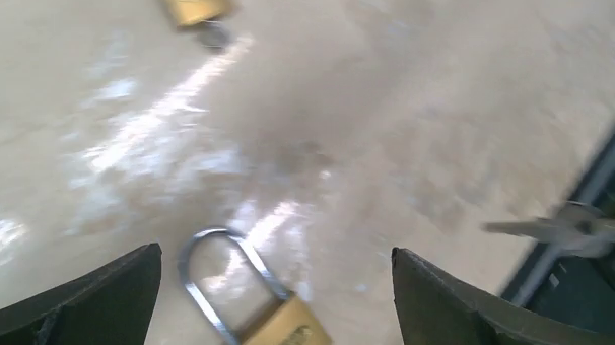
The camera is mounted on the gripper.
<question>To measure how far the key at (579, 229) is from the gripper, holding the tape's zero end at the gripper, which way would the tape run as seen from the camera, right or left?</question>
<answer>right</answer>
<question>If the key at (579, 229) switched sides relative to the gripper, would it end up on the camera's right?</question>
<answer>no</answer>
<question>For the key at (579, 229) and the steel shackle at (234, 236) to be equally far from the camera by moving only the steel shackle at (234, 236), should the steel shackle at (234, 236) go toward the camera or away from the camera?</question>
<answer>toward the camera</answer>
